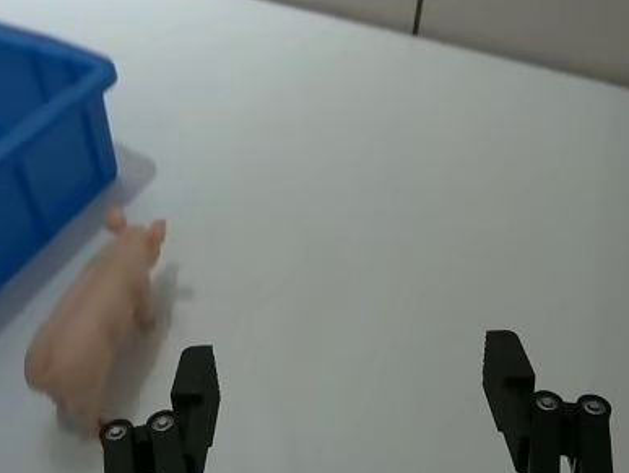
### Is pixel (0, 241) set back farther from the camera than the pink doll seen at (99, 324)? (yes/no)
yes

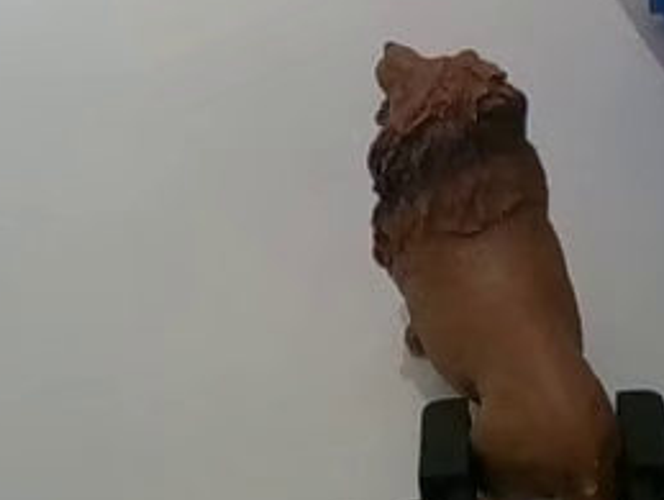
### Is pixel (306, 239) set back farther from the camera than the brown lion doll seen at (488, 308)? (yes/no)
yes

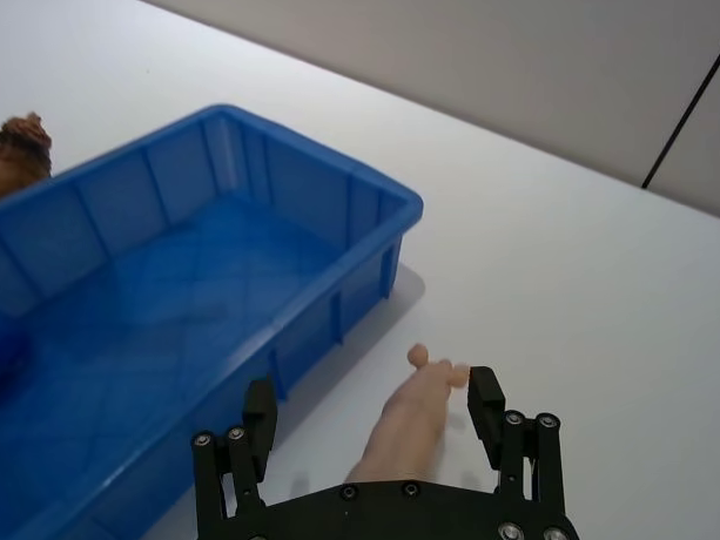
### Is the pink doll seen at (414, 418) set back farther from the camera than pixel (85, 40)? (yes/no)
no

